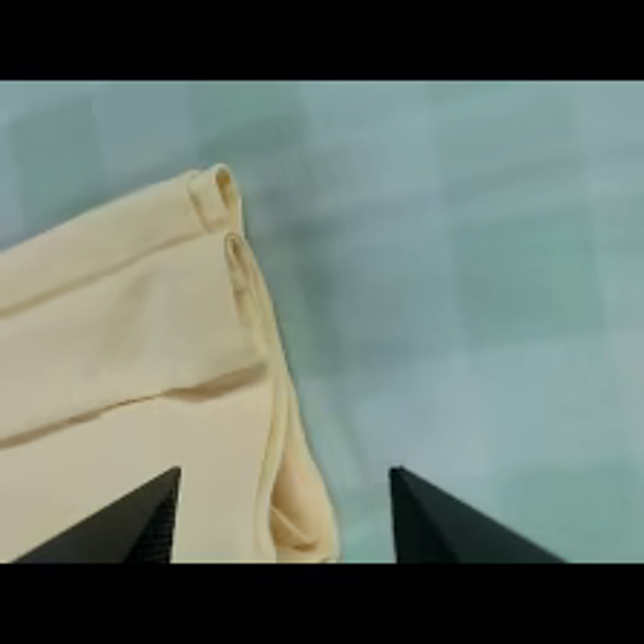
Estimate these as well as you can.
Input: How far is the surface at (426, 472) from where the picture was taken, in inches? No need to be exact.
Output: The surface at (426, 472) appears at a camera distance of 9 inches.
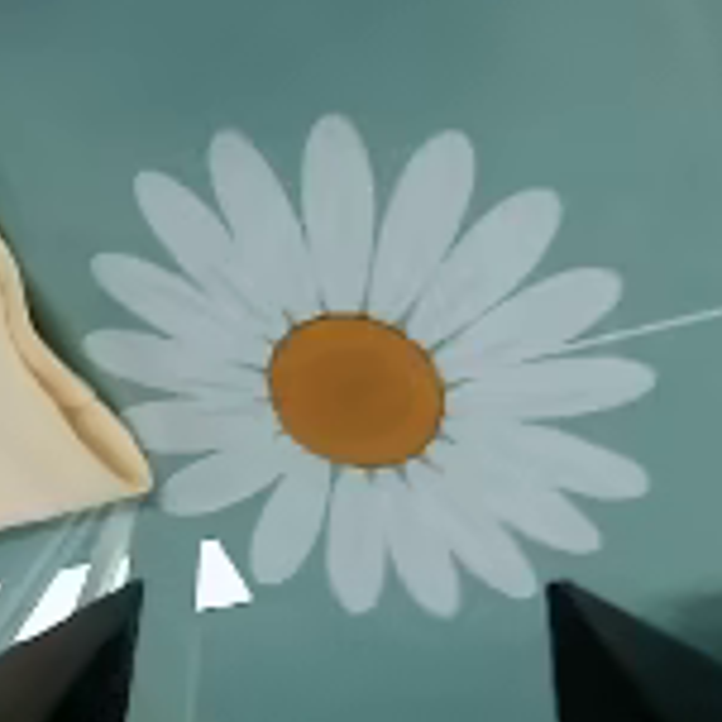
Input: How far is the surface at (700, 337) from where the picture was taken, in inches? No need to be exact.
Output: The surface at (700, 337) appears at a camera distance of 9 inches.
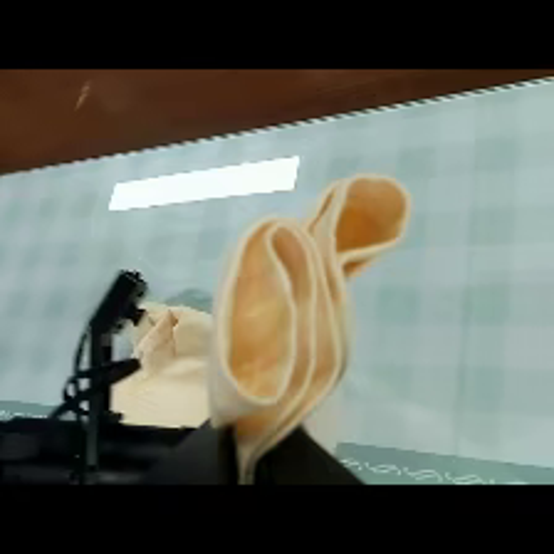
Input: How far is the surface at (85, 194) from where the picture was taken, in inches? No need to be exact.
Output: The surface at (85, 194) appears at a camera distance of 32 inches.
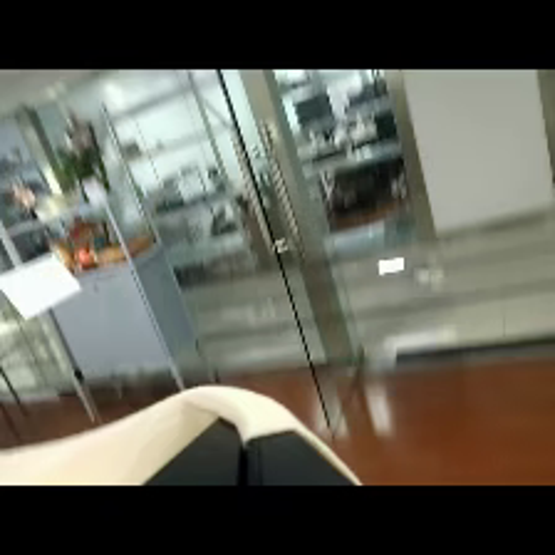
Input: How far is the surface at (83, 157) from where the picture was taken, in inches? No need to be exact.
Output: The surface at (83, 157) appears at a camera distance of 151 inches.
